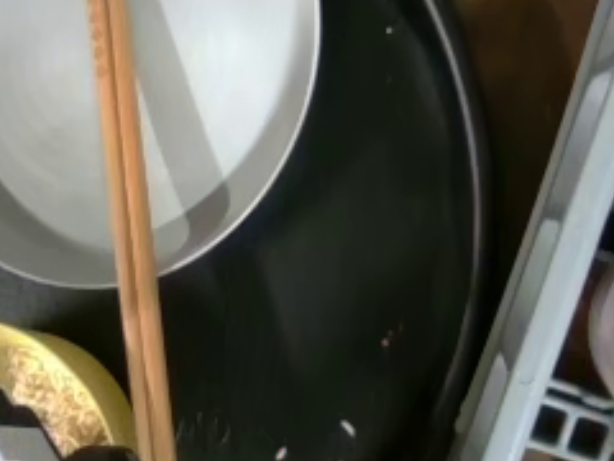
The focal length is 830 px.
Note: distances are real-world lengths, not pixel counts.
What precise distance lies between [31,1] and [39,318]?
132 mm

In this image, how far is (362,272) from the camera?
31.3cm

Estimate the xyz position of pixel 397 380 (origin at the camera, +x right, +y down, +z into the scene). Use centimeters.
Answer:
(3.3, 5.6, 31.1)

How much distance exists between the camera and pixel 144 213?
0.308 metres

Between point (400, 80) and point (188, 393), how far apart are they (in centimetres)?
14.6

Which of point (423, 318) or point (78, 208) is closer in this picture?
point (423, 318)

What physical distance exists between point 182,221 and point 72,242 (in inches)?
1.97

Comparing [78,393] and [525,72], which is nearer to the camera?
[525,72]

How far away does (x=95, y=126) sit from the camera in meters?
0.334

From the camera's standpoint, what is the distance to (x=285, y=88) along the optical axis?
315 mm

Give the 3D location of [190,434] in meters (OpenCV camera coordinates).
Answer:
(-0.048, 0.083, 0.331)

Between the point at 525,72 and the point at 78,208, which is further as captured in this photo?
the point at 78,208

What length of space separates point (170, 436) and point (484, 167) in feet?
0.475

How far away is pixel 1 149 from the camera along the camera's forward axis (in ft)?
1.134

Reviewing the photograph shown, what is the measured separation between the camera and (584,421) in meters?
0.288

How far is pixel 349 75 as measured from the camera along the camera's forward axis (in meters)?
0.312

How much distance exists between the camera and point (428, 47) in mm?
301

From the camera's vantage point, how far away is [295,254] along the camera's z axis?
0.319m

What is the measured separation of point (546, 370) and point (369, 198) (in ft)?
0.398

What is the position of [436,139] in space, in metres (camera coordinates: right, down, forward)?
(0.045, -0.032, 0.306)

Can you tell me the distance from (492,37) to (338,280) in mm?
101
